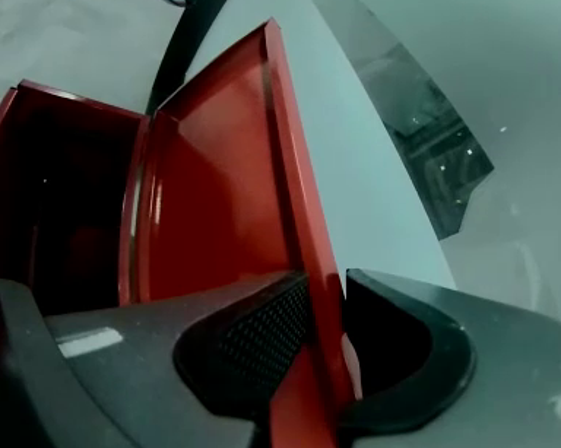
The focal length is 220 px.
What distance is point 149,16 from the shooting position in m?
0.92

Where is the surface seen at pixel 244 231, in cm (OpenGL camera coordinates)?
(-2.3, -0.5, -14.8)

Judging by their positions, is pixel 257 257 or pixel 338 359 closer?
pixel 338 359

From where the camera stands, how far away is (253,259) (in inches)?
5.67

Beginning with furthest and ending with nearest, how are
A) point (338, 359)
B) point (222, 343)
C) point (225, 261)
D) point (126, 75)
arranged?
1. point (126, 75)
2. point (225, 261)
3. point (338, 359)
4. point (222, 343)

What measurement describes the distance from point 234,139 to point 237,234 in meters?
0.07

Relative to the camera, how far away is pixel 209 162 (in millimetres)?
172

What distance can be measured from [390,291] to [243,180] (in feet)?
0.37

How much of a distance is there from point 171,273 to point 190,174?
85 mm

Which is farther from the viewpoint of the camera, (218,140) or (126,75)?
(126,75)

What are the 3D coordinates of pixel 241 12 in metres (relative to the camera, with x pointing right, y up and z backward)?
(-0.117, 0.475, -0.365)

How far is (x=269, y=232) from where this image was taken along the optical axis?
0.14 meters

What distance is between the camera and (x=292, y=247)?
129 mm

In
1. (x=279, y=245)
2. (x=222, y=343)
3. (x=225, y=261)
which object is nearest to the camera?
(x=222, y=343)

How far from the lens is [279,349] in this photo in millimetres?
92

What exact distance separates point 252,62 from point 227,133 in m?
0.08

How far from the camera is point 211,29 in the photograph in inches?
23.11

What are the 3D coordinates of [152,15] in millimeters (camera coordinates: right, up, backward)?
(-896, 1207, -924)

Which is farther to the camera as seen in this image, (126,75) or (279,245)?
(126,75)

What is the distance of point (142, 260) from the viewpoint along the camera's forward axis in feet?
0.68

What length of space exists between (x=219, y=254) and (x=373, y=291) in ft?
0.36

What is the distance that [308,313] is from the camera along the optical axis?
113 mm
